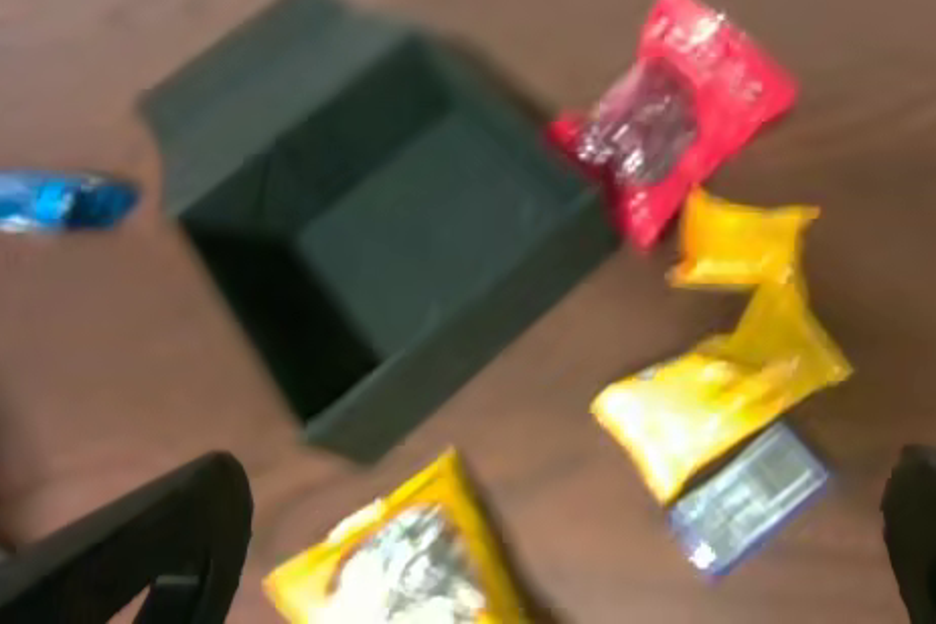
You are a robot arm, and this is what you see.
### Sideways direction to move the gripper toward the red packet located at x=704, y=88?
right

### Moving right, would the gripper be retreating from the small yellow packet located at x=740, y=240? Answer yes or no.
no

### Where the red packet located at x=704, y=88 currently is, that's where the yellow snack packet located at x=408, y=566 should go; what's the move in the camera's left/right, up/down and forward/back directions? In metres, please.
right 0.167 m, up 0.262 m, forward 0.085 m

